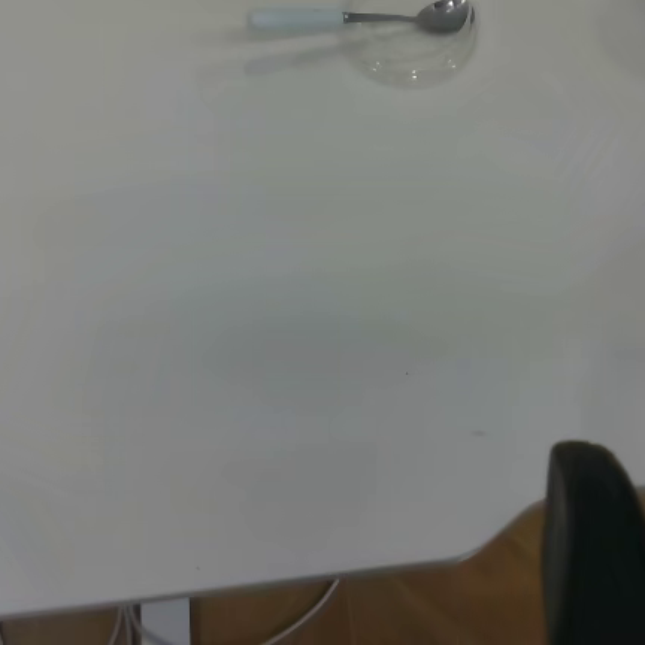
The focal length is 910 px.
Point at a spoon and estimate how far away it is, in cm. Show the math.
Position in the image: (442, 17)
Endpoints: (250, 25), (469, 14)
Span in the image = √((469 − 250)² + (25 − 14)²) = 219 px
Physical span ≈ 13.9 cm
Distance from the camera = focal length × physical span / span in the image = 910 × 13.9 / 219 = 57.8 cm
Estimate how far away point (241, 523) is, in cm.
45.7
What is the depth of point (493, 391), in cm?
48.8
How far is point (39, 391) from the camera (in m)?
0.48
